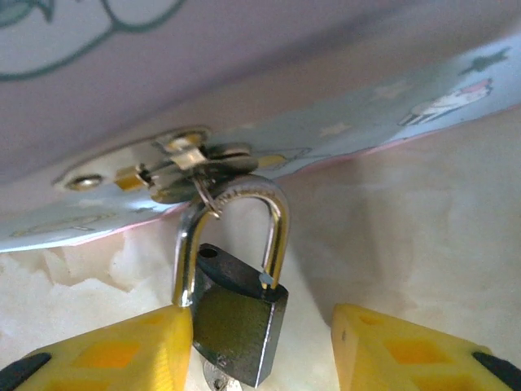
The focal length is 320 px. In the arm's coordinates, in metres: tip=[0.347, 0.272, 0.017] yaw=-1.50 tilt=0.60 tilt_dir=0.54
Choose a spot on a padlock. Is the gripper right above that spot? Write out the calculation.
Padlock: pixel (237, 319)
Where the gripper would land: (262, 320)
Gap right in the picture ≈ -0.004 m
Gap up in the picture ≈ 0.002 m
Picture right, in the arm's axes = (cos(yaw), sin(yaw)) = (cos(-1.50), sin(-1.50)) = (0.071, -0.997)
Picture up, in the arm's axes = (-sin(yaw), cos(yaw)) = (0.997, 0.071)
Move = gap right * picture right + gap up * picture up = -0.004 * (0.071, -0.997) + 0.002 * (0.997, 0.071) = (0.002, 0.004) m
Target = tip + move = (0.347, 0.272) + (0.002, 0.004) = (0.349, 0.276) m
Length of the move = sqrt(0.002^2 + 0.004^2) = 0.004 m
Lined up (within 0.02 m)? 0.004 < 0.02, so yes
